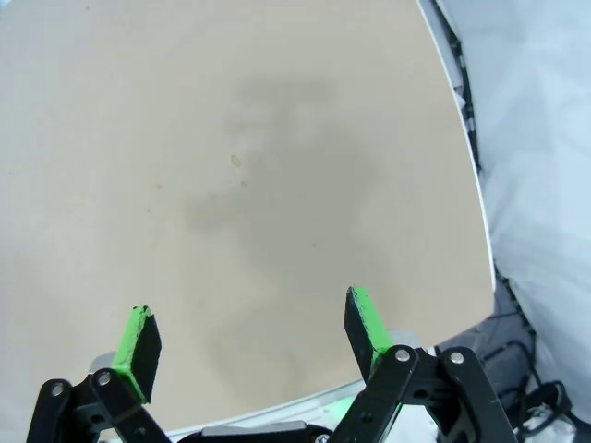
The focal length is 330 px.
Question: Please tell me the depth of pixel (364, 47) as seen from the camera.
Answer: approximately 11.0 inches

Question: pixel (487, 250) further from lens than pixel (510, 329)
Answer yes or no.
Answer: no

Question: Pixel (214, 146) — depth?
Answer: approximately 12.0 inches

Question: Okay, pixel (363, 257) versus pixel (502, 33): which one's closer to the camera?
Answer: pixel (363, 257)

